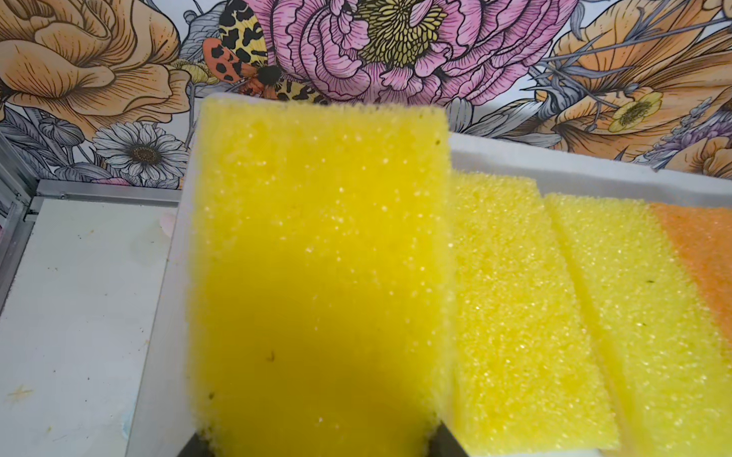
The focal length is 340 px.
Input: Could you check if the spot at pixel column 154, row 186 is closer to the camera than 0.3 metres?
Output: No.
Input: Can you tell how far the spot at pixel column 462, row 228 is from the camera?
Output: 16 centimetres.
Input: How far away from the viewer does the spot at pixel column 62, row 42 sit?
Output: 32 centimetres.
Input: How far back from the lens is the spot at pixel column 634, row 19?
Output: 41 centimetres.
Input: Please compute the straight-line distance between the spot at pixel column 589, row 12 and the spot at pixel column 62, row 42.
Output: 55 centimetres.
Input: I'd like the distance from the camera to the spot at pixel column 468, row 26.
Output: 38 centimetres.
